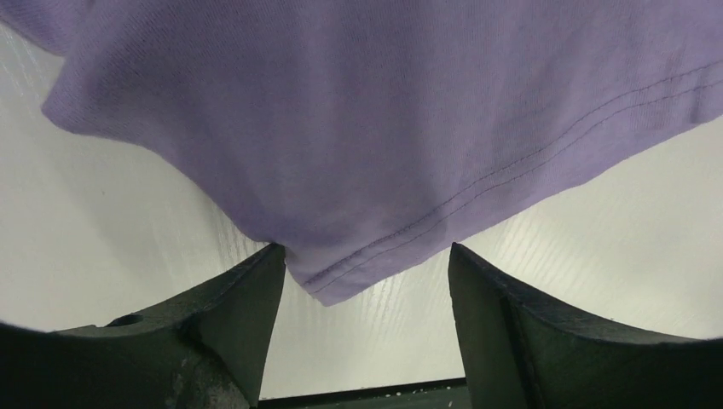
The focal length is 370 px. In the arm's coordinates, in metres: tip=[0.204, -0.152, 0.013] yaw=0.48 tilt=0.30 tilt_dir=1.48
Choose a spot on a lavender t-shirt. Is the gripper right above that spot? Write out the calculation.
Lavender t-shirt: pixel (373, 123)
Where the gripper would land: (362, 243)
Error right in the image ~ 0.002 m
Error up in the image ~ 0.054 m
Image right, in the arm's axes = (cos(yaw), sin(yaw)) = (cos(0.48), sin(0.48)) = (0.887, 0.462)
Image up, in the arm's axes = (-sin(yaw), cos(yaw)) = (-0.462, 0.887)
Move = error right * image right + error up * image up = 0.002 * (0.887, 0.462) + 0.054 * (-0.462, 0.887) = (-0.023, 0.049) m
Goal = tip + move = (0.204, -0.152) + (-0.023, 0.049) = (0.181, -0.103) m
Distance to move = sqrt((-0.023)**2 + 0.049**2) = 0.054 m
Lined up (within 0.02 m)? 0.054 >= 0.02, so no
